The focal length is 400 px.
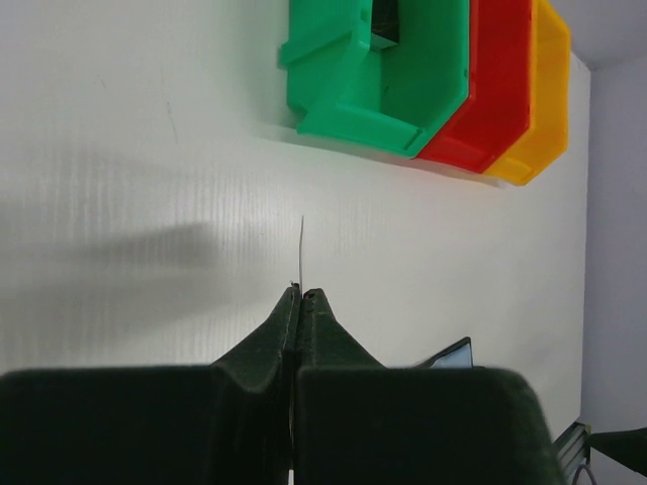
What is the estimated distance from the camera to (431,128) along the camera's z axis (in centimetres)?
30.9

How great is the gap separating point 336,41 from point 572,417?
2.798ft

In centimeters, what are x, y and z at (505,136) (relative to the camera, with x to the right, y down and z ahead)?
(17.8, -10.9, 38.9)

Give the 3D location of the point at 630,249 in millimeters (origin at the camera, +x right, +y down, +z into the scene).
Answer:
(598, 3, 770)

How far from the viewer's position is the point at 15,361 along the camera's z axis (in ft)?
0.583

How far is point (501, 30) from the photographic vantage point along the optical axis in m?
0.390

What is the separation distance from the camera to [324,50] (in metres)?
0.238

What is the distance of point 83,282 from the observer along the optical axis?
7.68 inches

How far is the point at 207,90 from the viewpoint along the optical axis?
23.7 centimetres

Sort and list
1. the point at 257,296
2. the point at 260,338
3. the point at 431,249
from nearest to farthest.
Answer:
1. the point at 260,338
2. the point at 257,296
3. the point at 431,249

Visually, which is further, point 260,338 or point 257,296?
point 257,296

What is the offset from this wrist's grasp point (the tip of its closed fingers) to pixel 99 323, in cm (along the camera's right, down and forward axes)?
(-10.9, 2.0, 5.1)

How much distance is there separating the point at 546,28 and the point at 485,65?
0.112 meters

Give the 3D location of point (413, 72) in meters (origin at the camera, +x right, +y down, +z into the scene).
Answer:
(0.071, -0.141, 0.316)

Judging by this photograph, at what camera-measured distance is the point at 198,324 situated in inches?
9.34

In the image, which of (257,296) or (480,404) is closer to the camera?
(480,404)

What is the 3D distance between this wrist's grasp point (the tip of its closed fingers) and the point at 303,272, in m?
0.144

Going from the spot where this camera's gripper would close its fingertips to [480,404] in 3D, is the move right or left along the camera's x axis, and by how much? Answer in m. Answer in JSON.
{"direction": "right", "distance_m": 0.019}

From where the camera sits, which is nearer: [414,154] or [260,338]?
[260,338]

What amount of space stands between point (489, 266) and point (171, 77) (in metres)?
0.424

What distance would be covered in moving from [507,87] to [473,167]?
0.084 meters

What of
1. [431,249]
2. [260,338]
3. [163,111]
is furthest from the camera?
[431,249]

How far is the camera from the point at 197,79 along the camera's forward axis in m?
0.233

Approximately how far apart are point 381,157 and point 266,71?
129 millimetres

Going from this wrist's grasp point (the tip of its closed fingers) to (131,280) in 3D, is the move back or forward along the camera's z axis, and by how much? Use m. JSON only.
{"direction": "forward", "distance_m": 0.061}

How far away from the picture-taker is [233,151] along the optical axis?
0.250 metres

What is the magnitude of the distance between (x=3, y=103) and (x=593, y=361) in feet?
3.273
